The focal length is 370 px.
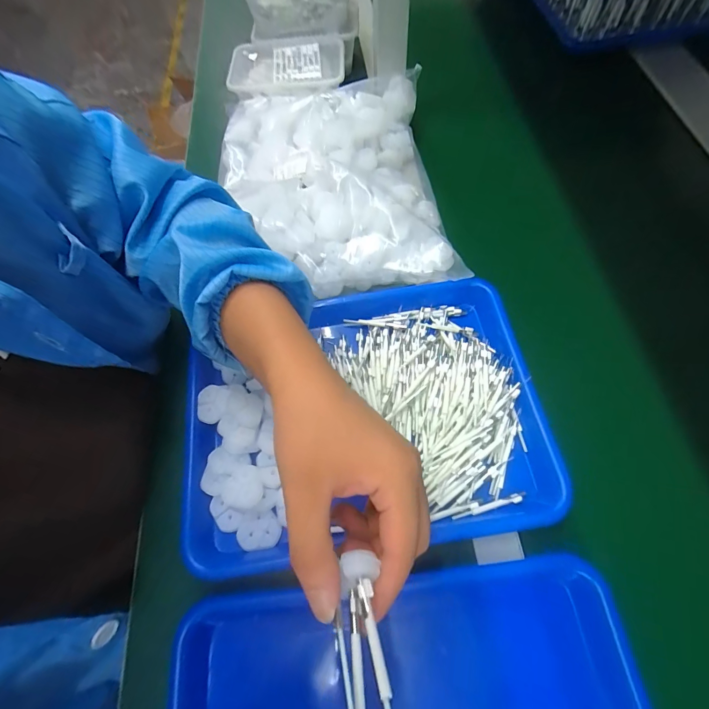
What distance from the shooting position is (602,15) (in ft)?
2.100

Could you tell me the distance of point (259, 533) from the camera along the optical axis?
0.325 metres

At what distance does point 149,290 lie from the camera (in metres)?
0.324

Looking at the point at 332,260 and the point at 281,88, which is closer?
the point at 332,260

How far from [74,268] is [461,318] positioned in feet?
1.146

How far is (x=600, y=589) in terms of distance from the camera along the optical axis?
10.80 inches

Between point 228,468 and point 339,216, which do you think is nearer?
point 228,468

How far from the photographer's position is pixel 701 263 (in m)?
0.648

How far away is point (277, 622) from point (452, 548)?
0.535 feet

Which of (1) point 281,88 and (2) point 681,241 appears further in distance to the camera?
(2) point 681,241

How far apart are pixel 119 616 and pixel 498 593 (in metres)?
0.306

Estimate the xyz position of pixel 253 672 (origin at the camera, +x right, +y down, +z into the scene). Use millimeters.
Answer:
(-82, 257, 298)

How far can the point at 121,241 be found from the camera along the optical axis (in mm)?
281

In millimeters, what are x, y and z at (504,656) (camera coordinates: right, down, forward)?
(121, 244, 298)

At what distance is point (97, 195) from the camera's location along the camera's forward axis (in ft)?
0.843

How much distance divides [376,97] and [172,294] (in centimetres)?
41.2

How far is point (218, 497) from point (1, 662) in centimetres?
15.7

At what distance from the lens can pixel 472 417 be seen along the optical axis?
0.336 m

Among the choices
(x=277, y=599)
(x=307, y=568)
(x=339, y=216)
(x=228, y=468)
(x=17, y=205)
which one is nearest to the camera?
(x=307, y=568)

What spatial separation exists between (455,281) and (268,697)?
0.410 meters

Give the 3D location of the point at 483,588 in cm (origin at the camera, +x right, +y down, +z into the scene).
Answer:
(10.5, 19.0, 30.0)

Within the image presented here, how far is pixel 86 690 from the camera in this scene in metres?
0.336

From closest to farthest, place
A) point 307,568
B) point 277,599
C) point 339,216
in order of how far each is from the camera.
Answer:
point 307,568 → point 277,599 → point 339,216
